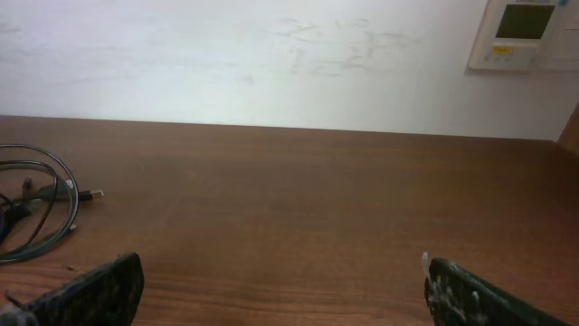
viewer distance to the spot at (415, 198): 42 cm.
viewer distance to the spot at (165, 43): 55 cm.
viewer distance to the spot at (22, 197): 39 cm.
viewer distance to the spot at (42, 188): 40 cm.
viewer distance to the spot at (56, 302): 6 cm.
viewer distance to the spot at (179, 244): 33 cm.
